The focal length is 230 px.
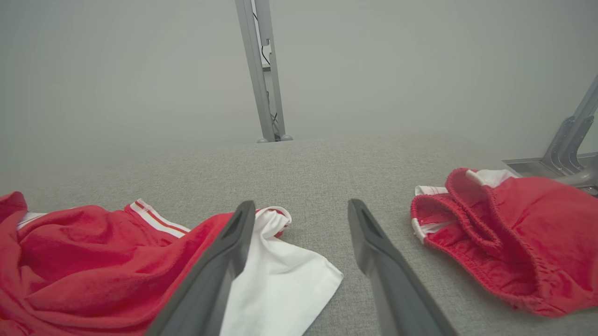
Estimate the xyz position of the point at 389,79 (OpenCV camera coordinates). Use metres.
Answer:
(0.256, -0.303, 0.645)

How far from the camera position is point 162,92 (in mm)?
636

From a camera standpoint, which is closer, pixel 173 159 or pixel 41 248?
pixel 41 248

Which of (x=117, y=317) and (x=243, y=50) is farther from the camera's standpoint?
(x=243, y=50)

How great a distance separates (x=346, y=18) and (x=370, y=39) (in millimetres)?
80

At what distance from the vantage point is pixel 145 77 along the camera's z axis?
0.609 metres

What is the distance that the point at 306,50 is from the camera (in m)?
0.599

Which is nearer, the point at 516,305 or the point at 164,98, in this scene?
the point at 516,305

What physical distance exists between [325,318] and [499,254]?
14.7cm

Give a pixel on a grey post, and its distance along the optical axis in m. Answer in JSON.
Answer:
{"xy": [264, 70], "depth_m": 0.629}

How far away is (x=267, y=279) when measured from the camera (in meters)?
0.195

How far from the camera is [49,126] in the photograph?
66.4 cm

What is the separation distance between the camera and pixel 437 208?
8.57 inches

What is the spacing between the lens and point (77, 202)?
31.2cm

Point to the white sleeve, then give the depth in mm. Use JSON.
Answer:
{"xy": [280, 280], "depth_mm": 195}

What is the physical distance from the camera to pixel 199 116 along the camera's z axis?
68.3cm

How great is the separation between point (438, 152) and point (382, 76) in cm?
38.2

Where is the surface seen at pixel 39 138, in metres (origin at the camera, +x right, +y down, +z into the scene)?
(-0.809, -0.150, 0.683)

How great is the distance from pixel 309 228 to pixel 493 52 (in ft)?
2.473
